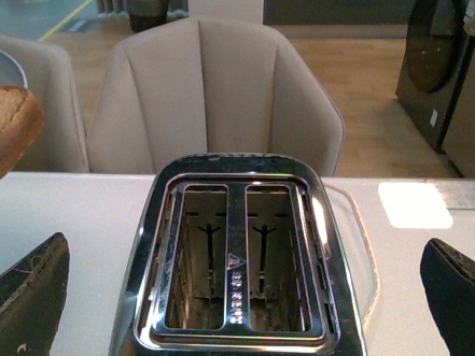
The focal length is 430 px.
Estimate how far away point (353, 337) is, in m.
0.247
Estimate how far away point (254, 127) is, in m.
0.910
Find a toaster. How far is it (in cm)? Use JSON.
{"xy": [236, 316], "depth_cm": 26.1}
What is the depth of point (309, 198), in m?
0.364
